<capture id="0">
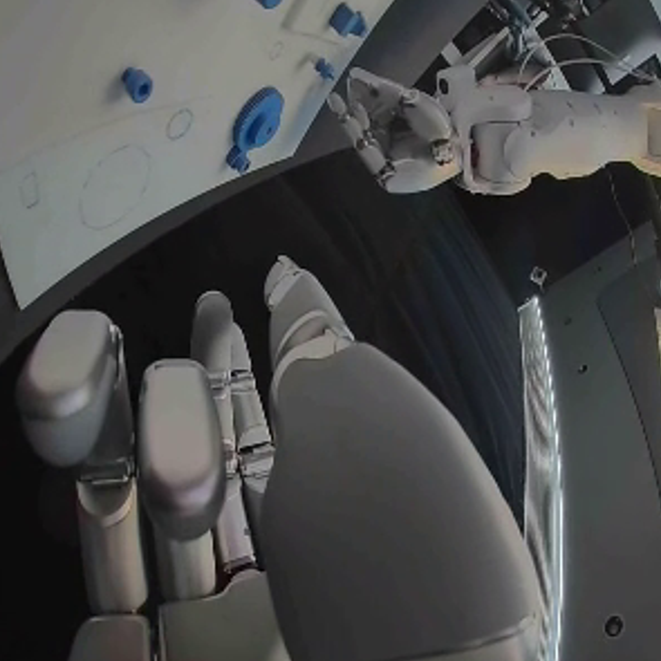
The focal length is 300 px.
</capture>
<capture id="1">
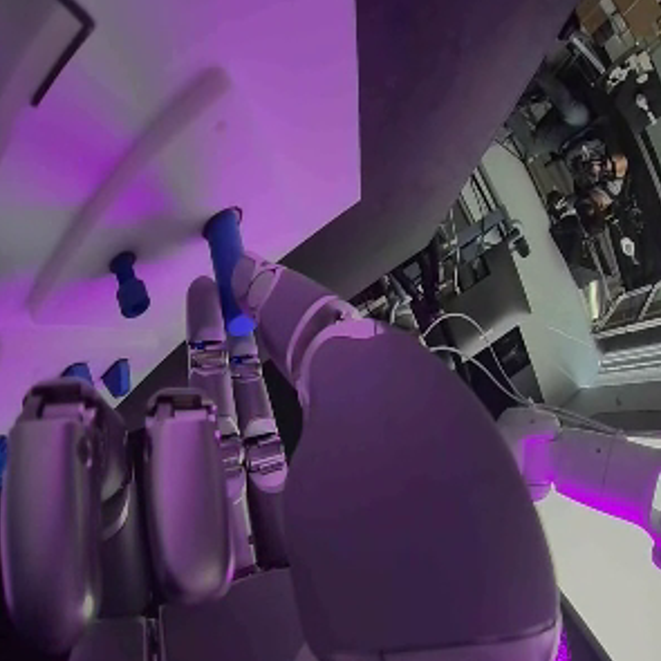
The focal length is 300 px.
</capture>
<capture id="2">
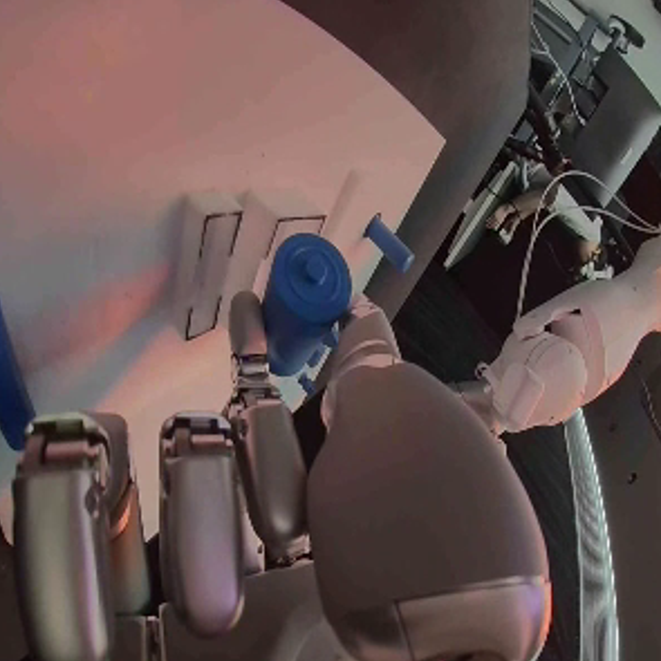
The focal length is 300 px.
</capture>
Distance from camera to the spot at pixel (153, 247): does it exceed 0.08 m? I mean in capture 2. yes
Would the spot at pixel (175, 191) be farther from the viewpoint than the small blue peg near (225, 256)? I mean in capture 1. no
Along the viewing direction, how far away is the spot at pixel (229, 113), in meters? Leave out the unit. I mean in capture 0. 0.25
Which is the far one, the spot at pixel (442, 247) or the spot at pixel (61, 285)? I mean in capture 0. spot at pixel (442, 247)
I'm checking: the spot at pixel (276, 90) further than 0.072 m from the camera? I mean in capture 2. yes
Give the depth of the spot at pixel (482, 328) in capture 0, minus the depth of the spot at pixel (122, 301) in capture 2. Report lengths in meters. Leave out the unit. 1.86
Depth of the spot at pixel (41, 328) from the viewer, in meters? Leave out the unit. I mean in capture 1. 0.10
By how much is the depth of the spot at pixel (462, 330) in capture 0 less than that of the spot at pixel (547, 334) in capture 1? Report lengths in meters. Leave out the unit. 0.84
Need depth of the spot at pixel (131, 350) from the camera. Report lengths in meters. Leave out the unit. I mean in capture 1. 0.19
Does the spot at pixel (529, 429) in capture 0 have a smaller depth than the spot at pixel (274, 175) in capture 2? no
